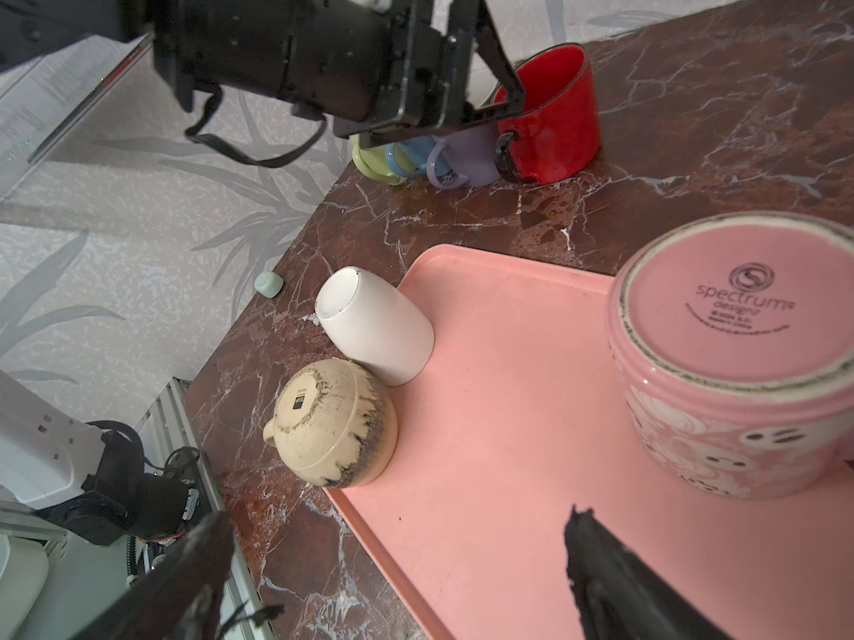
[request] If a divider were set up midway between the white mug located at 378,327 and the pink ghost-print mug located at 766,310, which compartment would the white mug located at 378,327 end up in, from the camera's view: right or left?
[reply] left
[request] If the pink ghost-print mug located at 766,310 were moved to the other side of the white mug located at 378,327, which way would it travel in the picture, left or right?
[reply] left
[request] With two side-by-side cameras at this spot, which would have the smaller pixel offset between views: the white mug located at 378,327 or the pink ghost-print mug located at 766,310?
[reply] the white mug
